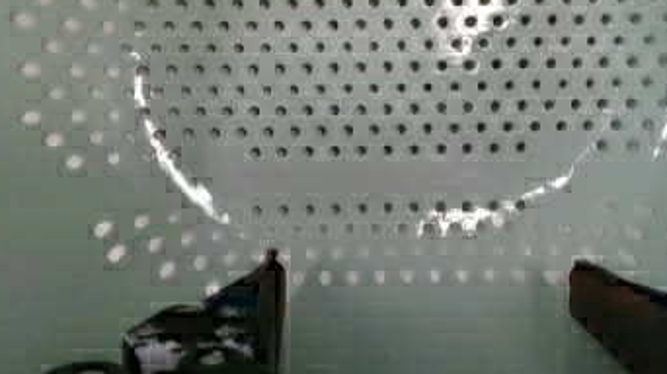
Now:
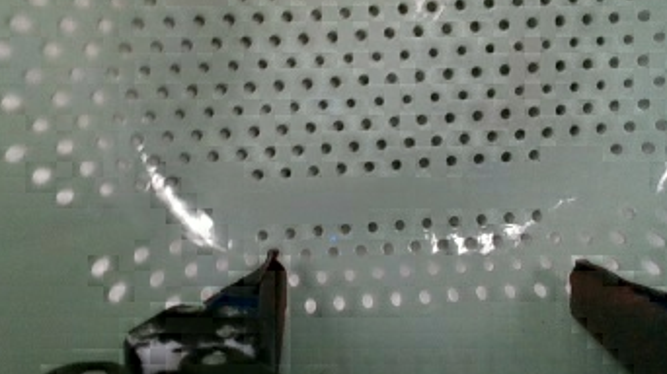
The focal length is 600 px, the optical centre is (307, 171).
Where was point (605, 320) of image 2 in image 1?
on the gripper
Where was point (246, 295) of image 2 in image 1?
on the gripper
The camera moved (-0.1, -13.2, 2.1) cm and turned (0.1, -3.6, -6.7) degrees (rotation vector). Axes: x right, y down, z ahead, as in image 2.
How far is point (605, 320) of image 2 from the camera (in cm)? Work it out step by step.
In image 1: it moves with the camera, so can't triangulate
Depth ≈ 15.4 cm
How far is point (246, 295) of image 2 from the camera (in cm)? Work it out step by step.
In image 1: it moves with the camera, so can't triangulate
Depth ≈ 13.4 cm
